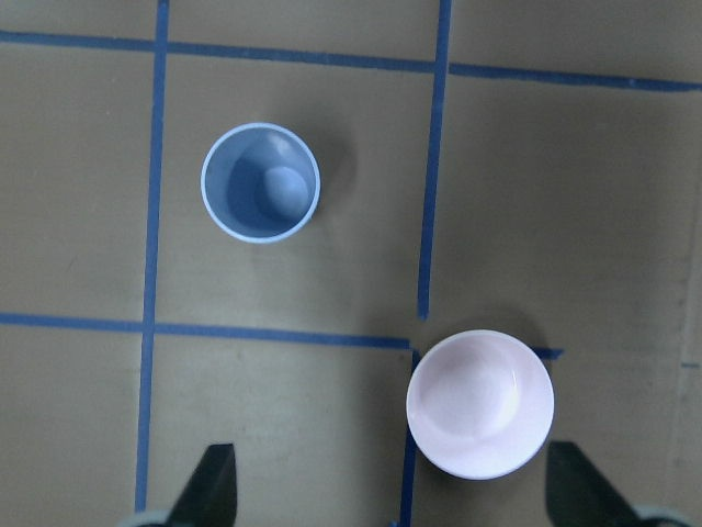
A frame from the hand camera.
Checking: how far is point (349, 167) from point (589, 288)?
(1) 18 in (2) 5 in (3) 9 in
3
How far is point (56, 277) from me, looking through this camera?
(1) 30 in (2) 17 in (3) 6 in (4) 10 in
2
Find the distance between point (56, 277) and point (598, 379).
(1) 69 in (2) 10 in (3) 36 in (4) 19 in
4
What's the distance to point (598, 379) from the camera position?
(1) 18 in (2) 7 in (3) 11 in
1
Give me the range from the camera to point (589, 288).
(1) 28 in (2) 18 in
2
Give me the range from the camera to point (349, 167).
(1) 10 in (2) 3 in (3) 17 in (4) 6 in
3
